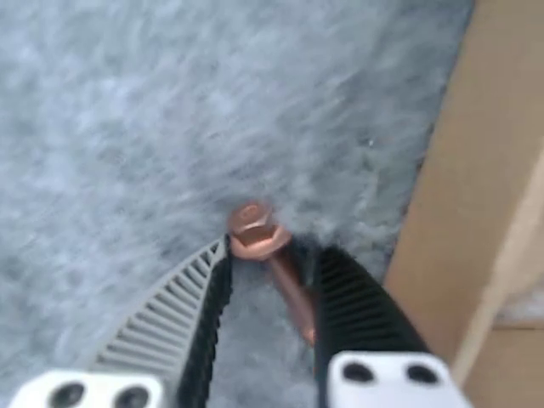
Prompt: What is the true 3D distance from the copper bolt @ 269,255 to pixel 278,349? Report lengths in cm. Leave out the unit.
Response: 4.1

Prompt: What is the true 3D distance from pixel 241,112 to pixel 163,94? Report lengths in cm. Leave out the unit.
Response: 2.2

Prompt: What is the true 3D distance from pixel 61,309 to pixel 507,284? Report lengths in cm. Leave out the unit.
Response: 12.7

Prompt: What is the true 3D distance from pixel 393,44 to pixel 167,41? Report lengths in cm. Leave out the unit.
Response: 6.3

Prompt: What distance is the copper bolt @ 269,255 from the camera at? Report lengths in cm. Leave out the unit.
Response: 11.4

